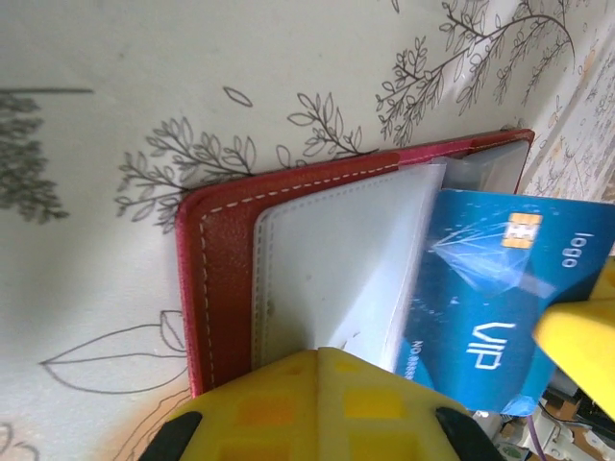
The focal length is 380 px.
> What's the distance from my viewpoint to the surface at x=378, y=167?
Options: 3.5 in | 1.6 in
3.5 in
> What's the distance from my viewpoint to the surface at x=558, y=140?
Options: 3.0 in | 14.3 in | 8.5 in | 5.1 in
8.5 in
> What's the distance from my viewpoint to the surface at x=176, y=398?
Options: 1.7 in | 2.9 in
2.9 in
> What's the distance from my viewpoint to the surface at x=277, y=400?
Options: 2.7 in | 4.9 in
2.7 in
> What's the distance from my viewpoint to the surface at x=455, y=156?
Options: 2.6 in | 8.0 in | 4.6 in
4.6 in
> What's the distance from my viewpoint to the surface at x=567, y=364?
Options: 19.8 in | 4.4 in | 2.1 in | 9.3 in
4.4 in
